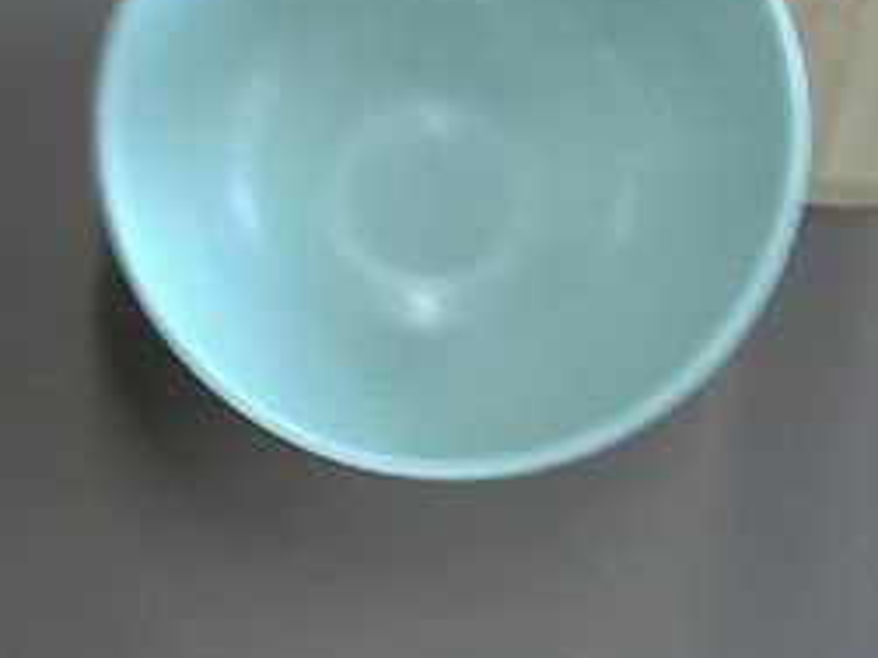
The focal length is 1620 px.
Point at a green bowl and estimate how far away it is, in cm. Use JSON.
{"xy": [456, 120], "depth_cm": 35.3}
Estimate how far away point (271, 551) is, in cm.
35.6
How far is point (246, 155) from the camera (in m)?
0.345
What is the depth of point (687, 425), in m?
0.362
